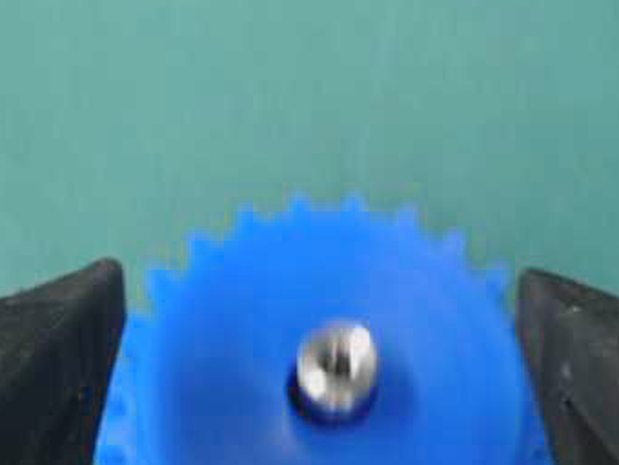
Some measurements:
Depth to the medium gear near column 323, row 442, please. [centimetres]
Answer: 17 centimetres
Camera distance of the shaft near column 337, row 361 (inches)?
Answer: 7 inches
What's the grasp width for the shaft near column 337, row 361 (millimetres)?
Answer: 12 millimetres
